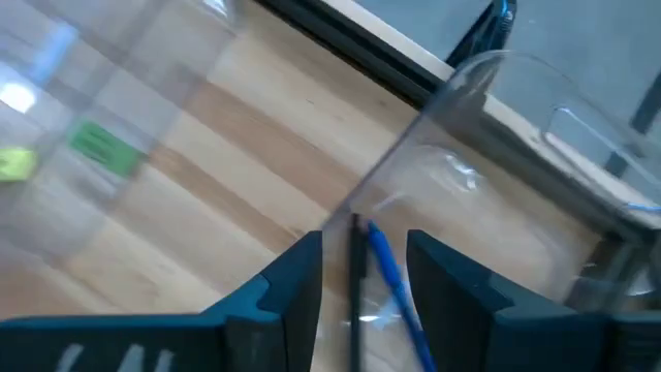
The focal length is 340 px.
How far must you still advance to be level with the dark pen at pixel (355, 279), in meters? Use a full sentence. The gripper's remaining advance to be level with the dark pen at pixel (355, 279) is 0.093 meters.
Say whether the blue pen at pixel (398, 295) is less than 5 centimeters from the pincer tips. no
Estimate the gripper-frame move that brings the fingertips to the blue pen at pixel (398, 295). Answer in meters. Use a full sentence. The fingertips will meet the blue pen at pixel (398, 295) after a gripper-frame move of 0.031 meters to the right, 0.093 meters down and 0.090 meters forward.
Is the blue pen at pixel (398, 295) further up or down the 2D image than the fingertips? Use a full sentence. In the 2D image, the blue pen at pixel (398, 295) appears further down.
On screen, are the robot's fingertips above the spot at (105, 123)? No.
